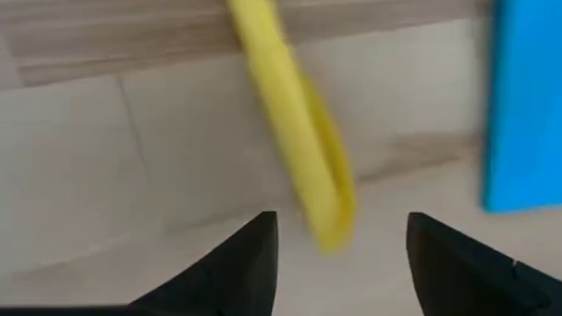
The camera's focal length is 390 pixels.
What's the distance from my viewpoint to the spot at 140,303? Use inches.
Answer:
2.3 in
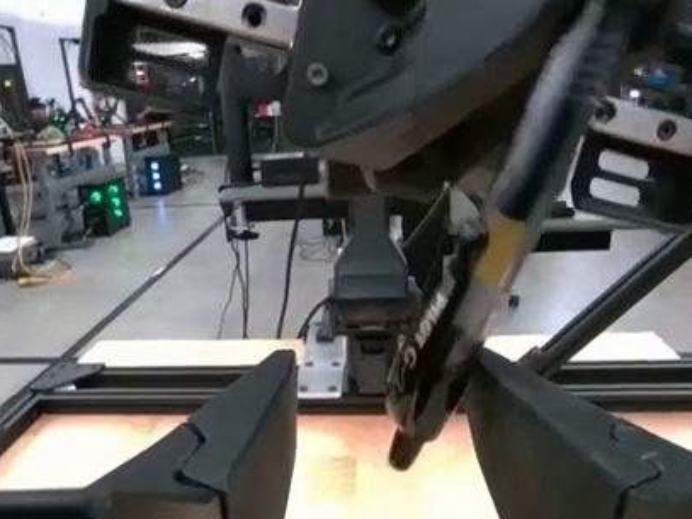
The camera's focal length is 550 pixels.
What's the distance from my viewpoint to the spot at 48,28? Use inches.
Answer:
199.2 in
